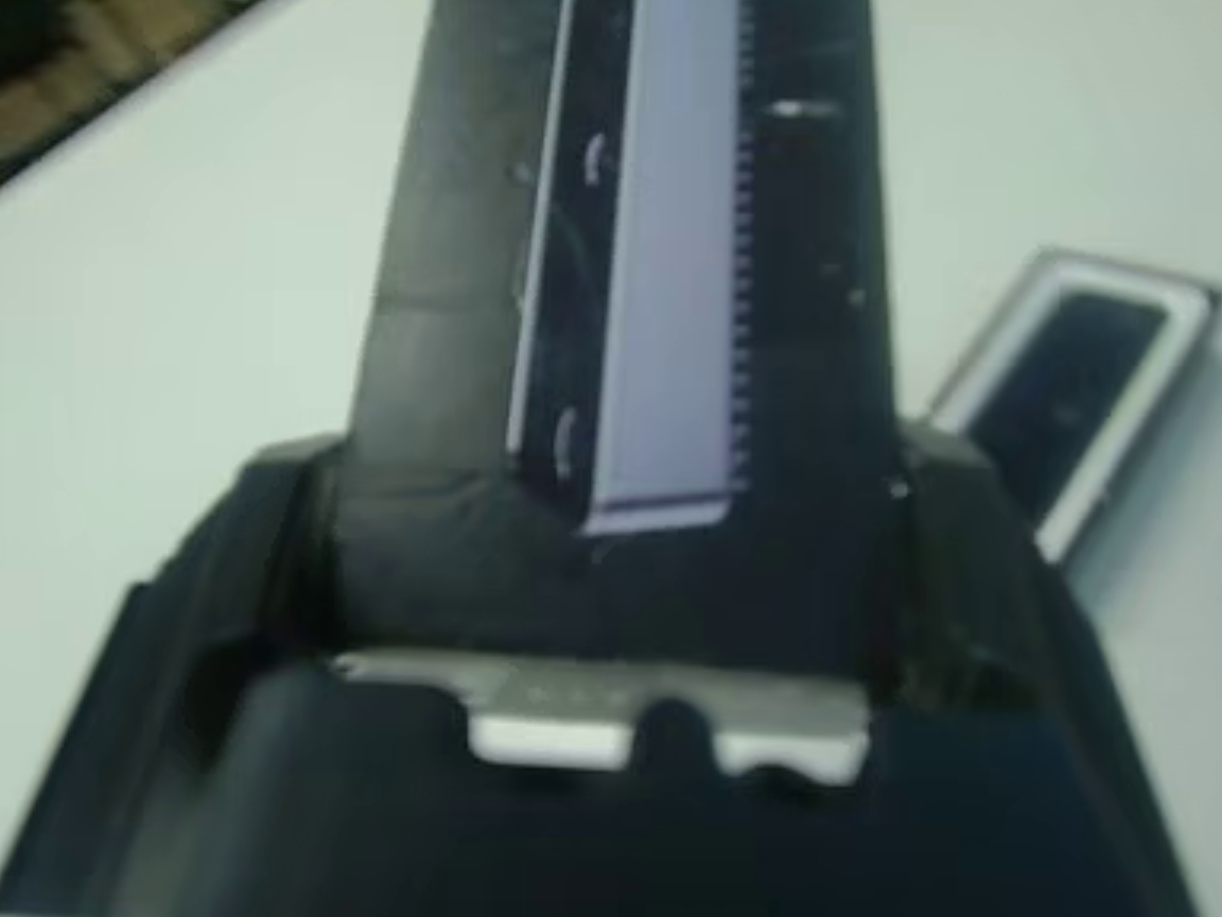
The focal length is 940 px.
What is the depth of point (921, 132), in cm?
35.2
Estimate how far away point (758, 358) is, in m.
0.101
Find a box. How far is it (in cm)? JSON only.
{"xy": [628, 447], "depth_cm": 9.7}
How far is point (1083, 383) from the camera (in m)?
0.241
